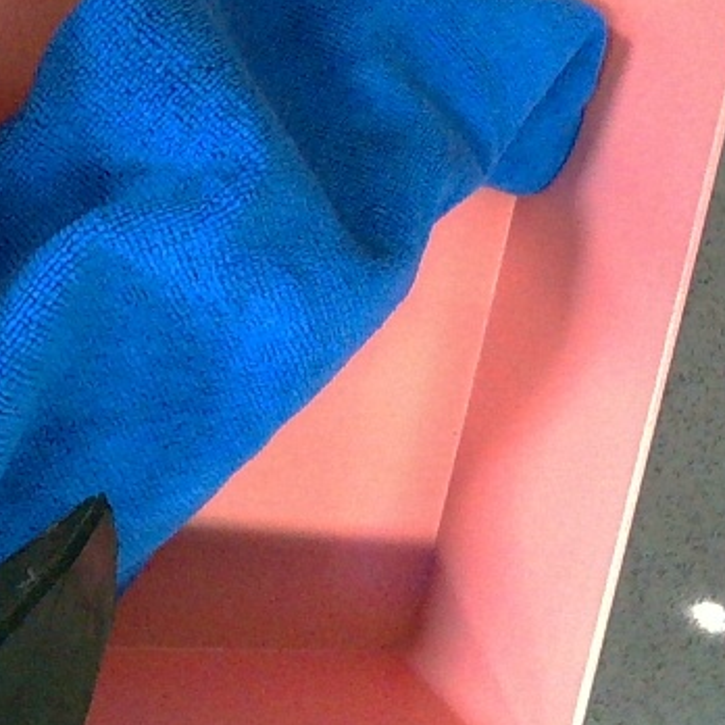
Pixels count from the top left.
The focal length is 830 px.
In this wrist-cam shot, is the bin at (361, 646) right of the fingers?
no

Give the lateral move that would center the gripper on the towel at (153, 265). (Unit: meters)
left by 0.068

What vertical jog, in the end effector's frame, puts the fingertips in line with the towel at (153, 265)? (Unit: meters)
down by 0.022

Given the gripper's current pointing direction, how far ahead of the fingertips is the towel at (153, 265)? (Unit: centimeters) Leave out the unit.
12.2

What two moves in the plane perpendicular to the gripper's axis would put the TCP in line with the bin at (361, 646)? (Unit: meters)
left by 0.017, down by 0.222

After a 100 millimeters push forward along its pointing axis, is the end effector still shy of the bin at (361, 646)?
yes

